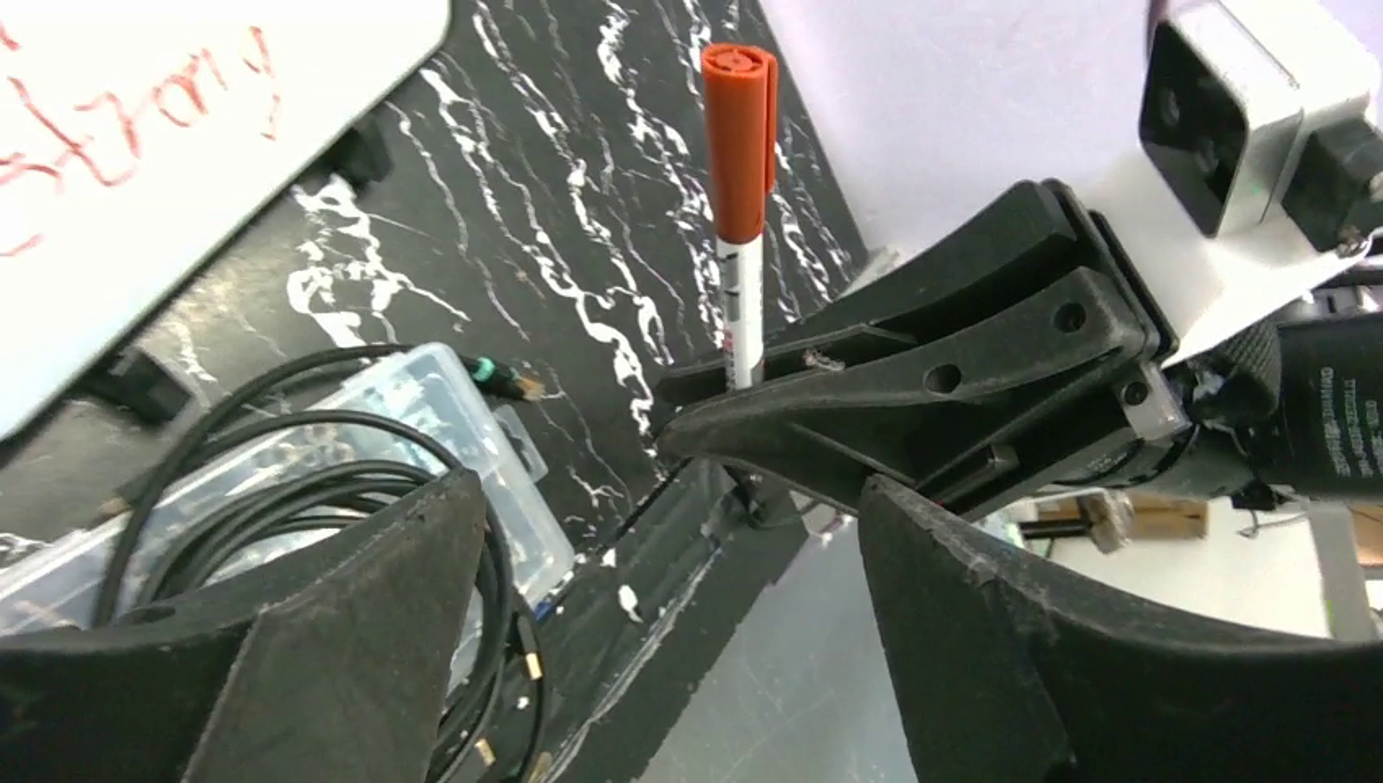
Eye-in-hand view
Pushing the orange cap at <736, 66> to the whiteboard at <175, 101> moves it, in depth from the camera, farther
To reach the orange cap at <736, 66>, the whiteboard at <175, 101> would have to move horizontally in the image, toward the right.
